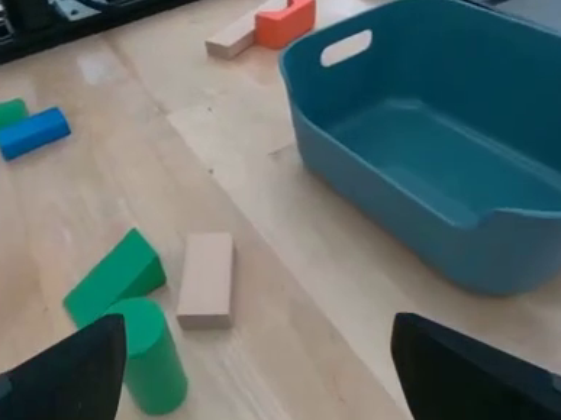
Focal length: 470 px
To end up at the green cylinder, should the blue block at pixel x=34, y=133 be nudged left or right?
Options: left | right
right
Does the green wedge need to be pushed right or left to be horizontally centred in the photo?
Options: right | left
right
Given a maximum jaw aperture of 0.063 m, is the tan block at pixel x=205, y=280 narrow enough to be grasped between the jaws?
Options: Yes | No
Yes
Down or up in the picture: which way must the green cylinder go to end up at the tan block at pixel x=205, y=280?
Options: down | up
up
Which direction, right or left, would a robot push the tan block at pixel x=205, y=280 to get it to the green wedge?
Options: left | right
left
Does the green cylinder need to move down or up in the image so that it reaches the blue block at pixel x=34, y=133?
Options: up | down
up
